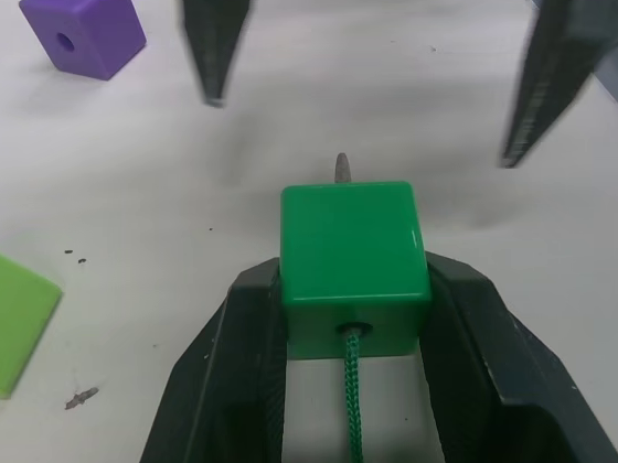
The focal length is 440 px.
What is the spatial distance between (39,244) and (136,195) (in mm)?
30

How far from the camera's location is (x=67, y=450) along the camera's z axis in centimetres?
9.1

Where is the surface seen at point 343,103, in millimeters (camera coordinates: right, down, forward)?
(12, -46, 153)

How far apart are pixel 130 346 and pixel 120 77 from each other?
0.390 feet

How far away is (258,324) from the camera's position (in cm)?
7.0

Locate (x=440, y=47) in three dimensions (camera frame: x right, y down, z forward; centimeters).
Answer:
(5.2, -7.3, 17.0)

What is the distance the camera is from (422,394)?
9.2cm

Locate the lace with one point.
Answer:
(352, 430)

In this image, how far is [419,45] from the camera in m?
0.17

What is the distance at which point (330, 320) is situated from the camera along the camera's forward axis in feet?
0.27

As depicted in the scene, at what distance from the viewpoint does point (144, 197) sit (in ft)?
0.43

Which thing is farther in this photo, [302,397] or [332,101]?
[332,101]

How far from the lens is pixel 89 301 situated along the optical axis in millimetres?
112

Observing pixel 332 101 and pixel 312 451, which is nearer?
pixel 312 451

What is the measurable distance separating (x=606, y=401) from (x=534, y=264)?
0.03 m

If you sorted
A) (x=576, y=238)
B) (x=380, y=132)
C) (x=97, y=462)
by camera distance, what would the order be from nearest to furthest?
(x=97, y=462), (x=576, y=238), (x=380, y=132)

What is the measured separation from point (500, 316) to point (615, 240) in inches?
2.59

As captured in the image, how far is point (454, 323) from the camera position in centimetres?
7.1

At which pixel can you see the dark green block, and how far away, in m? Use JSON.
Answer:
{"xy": [350, 257], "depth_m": 0.081}
